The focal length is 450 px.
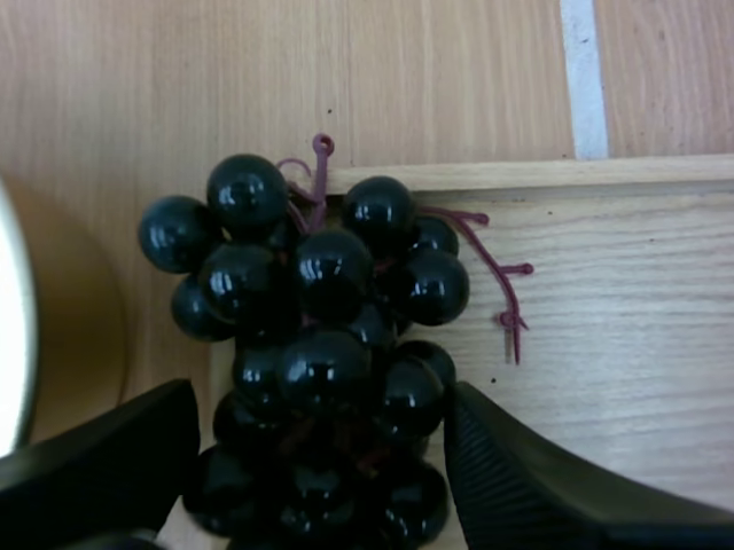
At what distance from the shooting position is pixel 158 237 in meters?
0.109

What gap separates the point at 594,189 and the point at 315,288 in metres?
0.096

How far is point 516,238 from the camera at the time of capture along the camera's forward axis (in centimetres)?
14.9

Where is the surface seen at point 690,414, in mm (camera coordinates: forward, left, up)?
(141, -103, -43)

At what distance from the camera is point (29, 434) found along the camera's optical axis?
0.296ft

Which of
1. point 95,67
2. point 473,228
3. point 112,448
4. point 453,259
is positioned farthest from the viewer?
point 95,67

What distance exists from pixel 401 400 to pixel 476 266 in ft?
0.210

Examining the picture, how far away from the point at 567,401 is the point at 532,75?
11.7 cm

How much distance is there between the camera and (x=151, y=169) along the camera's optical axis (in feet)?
0.547

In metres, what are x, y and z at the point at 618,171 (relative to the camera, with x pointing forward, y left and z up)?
(0.135, -0.076, 0.033)

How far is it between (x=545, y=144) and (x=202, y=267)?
126 millimetres

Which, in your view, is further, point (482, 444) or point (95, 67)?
point (95, 67)

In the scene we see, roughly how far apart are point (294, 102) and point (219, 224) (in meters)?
0.075

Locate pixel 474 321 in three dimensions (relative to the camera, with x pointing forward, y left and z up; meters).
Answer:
(0.147, -0.034, -0.014)

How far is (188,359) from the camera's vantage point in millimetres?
159

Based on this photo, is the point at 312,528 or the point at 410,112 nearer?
the point at 312,528

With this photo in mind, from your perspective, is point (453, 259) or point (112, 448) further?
point (453, 259)

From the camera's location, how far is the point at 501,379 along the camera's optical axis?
145 mm

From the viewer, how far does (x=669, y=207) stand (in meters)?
0.147

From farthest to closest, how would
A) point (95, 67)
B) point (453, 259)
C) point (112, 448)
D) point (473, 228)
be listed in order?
1. point (95, 67)
2. point (473, 228)
3. point (453, 259)
4. point (112, 448)

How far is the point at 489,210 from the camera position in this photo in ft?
0.490

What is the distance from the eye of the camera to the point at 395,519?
0.348ft

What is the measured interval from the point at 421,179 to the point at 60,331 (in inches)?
4.18
